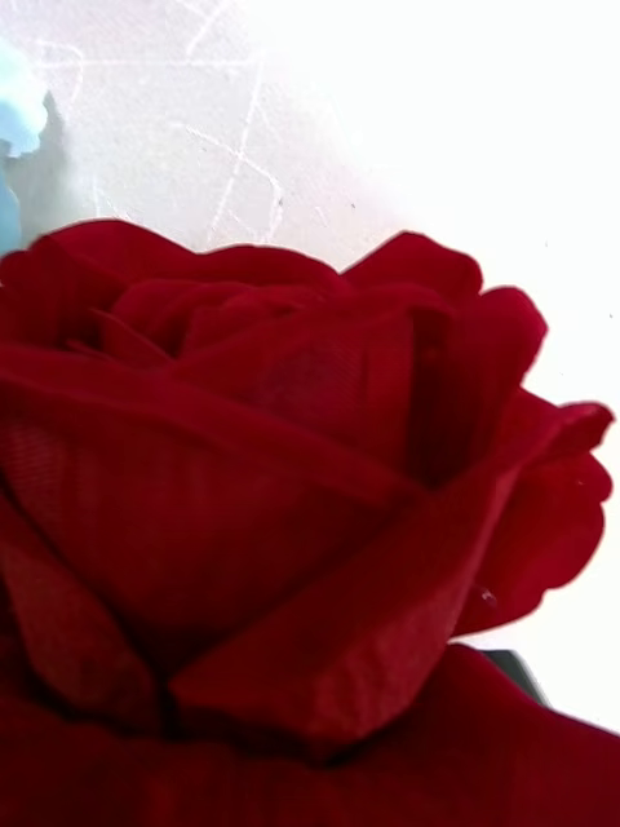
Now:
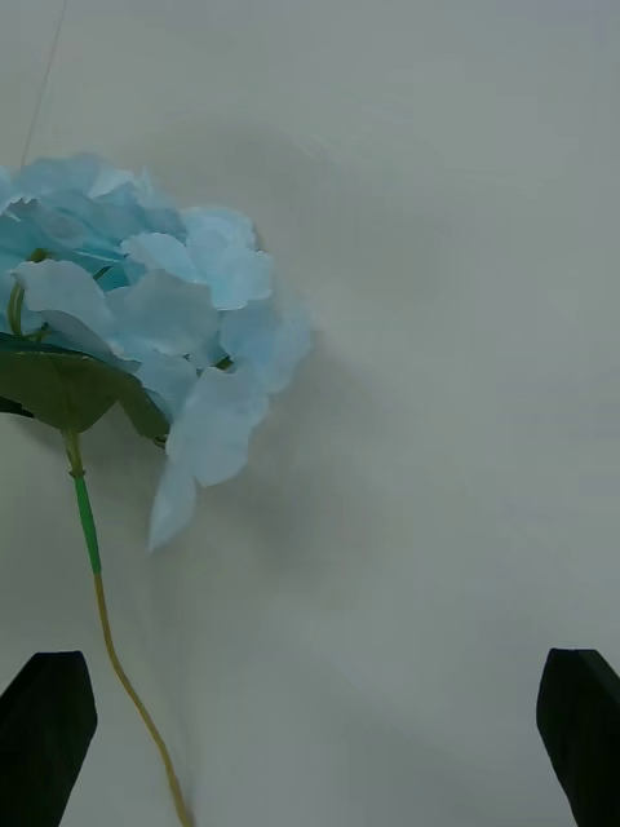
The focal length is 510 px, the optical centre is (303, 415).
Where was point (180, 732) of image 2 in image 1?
out of view
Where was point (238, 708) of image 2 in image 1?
out of view
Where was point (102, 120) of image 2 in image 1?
out of view
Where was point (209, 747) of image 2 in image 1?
out of view
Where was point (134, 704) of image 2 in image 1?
out of view
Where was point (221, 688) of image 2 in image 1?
out of view
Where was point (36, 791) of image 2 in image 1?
on the gripper
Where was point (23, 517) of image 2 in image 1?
out of view
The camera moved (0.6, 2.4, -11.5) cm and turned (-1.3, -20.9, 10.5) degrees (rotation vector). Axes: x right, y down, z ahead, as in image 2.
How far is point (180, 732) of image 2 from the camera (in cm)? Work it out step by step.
Match in image 1: out of view, so can't triangulate
Depth by eye: about 25.3 cm
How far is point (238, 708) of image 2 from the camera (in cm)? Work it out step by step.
Match in image 1: out of view, so can't triangulate
Depth by eye: about 24.4 cm
